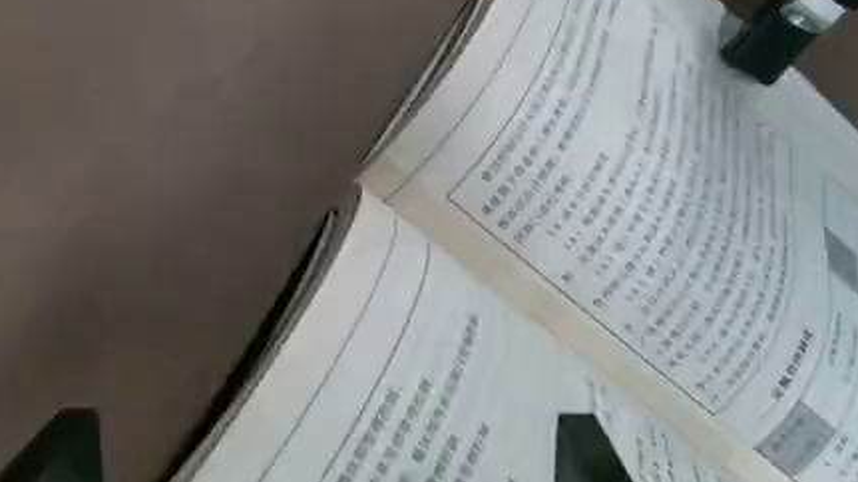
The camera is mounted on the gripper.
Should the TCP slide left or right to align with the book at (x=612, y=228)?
Right, no doubt.

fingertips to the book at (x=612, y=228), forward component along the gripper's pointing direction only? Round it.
Roughly 3 inches.

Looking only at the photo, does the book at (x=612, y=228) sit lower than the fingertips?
No.

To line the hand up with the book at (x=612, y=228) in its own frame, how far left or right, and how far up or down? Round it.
Shift 3 inches right and 1 inch up.

